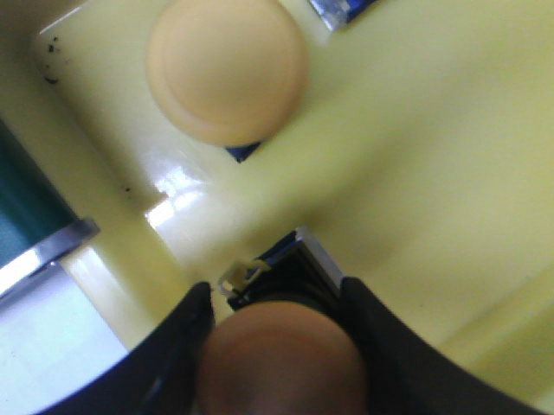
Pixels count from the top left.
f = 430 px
(1) Camera-to-point at [28, 92] range? Reply in plain English.
Solution: Its depth is about 15.5 cm.
(2) Quick one: depth of the point at [425, 267]? Reply in plain English.
Solution: It's 18.9 cm away.
(3) What distance separates the point at [121, 54] from the camera? Reply in plain English.
Solution: The depth is 17.4 cm.
(4) Give me the depth of the point at [230, 233]. Reply in plain English.
Solution: 18.2 cm, roughly.
(5) What's the distance from my viewpoint to the point at [44, 299]? Reply in plain English.
Solution: Close to 17.9 cm.
(6) Report the depth value at the point at [188, 101]. Reply in plain English.
Solution: Roughly 10.4 cm.
(7) What's the depth of the point at [232, 166] in this frame? Reply in plain English.
Solution: That's 18.1 cm.
